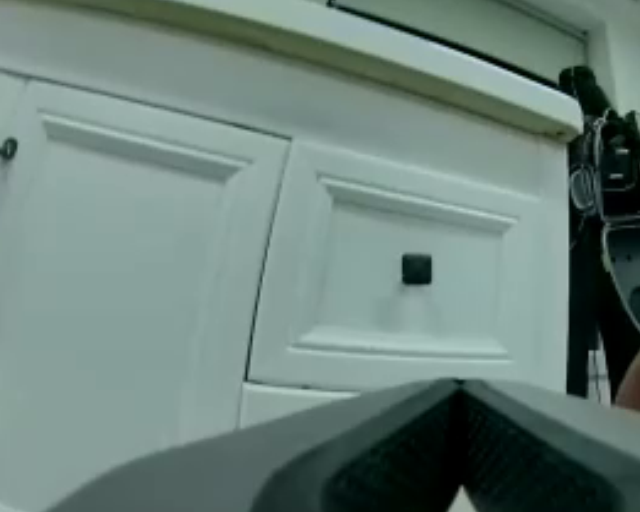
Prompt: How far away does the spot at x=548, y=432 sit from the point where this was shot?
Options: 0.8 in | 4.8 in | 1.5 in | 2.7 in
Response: 2.7 in

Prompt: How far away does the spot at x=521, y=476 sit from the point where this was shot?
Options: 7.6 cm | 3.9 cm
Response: 7.6 cm

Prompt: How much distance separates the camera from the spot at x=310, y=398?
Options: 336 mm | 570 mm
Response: 336 mm

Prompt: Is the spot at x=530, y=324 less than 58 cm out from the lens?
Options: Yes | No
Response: Yes

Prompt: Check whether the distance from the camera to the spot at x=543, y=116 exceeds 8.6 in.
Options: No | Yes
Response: Yes

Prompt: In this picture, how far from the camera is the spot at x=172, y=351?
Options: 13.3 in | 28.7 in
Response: 13.3 in

